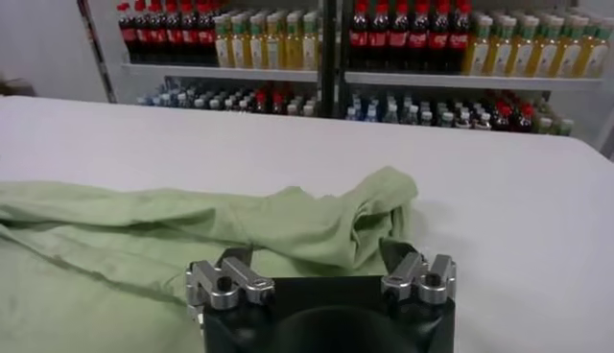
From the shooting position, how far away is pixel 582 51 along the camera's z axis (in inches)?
42.52

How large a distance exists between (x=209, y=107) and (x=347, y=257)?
53.40 inches

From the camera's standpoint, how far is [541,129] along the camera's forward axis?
1211 mm

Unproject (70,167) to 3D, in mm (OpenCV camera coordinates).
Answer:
(-358, -22, 470)

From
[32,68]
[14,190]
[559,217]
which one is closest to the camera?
[559,217]

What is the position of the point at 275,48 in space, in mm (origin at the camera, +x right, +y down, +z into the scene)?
(-134, -535, 1262)

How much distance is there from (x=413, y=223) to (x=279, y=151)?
0.779 feet

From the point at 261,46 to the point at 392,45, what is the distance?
1.687ft

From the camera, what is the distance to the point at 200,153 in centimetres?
49.6

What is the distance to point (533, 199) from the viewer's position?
389 mm

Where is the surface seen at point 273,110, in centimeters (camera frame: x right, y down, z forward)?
(-15.4, -31.0, 137.5)

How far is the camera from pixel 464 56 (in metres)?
1.173

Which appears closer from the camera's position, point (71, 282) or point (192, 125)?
point (71, 282)

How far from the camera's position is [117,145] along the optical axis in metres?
0.525

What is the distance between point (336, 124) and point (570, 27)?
3.452ft

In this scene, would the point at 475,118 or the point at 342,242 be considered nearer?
the point at 342,242

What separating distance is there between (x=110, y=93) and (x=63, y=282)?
1.341 metres

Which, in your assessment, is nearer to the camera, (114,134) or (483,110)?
(114,134)

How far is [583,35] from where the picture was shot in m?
1.069

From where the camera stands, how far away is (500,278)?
11.52 inches

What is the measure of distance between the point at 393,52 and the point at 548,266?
1.071 meters

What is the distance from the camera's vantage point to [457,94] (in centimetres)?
141.4

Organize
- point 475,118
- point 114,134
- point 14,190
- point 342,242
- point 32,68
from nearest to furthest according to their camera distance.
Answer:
point 342,242, point 14,190, point 114,134, point 475,118, point 32,68
